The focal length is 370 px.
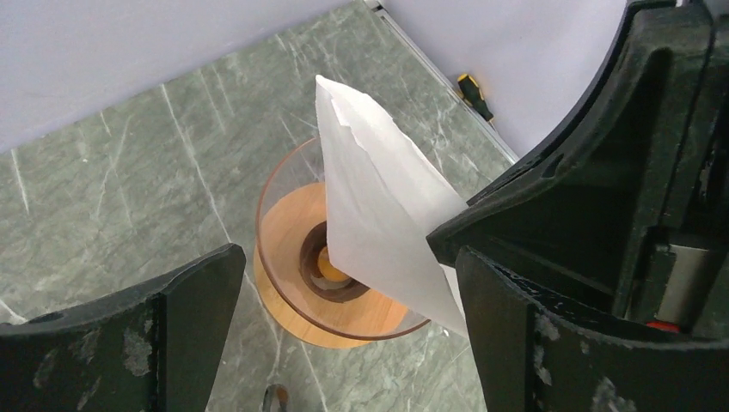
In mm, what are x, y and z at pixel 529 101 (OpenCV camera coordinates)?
(241, -155, 536)

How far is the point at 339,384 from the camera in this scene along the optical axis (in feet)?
1.208

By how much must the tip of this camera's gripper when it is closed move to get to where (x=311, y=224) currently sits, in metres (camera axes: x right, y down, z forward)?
(-0.031, -0.006, 0.116)

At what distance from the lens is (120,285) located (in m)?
0.337

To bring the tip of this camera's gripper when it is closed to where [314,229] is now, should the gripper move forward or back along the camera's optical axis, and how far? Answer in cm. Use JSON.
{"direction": "forward", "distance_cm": 11.6}

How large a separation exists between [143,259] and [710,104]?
0.398m

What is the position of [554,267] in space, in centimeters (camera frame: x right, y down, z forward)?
(6.5, 2.0, 12.5)

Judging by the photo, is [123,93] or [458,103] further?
[458,103]

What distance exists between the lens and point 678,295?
98 millimetres

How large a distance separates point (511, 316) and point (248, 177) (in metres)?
0.363

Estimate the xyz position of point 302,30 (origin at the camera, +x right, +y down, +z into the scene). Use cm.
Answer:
(-8.4, -24.4, 50.7)

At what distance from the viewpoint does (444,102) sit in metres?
0.547

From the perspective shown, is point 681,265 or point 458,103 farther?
point 458,103

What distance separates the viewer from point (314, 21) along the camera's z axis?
52.0cm

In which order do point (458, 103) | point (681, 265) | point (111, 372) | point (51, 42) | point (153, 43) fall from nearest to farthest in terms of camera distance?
point (111, 372) < point (681, 265) < point (51, 42) < point (153, 43) < point (458, 103)

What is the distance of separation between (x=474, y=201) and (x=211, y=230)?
303 millimetres

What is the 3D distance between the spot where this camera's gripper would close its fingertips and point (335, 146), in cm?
4.4

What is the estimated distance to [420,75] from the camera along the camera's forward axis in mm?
550

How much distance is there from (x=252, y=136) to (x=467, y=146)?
29.6 cm

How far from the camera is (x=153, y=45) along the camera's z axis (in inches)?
14.84

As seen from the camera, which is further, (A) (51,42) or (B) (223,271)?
(A) (51,42)

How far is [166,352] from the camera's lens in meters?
0.092

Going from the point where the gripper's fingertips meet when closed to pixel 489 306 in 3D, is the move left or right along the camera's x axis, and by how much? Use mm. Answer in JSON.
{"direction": "right", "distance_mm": 44}

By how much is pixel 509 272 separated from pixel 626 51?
6.5cm

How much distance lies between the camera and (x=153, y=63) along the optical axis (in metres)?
0.396

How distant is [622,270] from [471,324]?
49 millimetres

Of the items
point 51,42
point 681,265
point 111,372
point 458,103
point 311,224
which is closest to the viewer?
point 111,372
